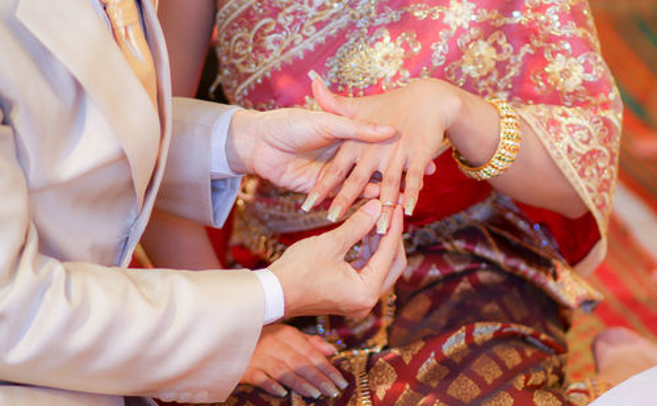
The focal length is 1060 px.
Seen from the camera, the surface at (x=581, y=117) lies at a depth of 1005 millimeters.
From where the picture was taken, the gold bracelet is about 959 millimeters away.
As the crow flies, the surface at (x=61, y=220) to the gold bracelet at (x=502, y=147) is 398 millimeters.
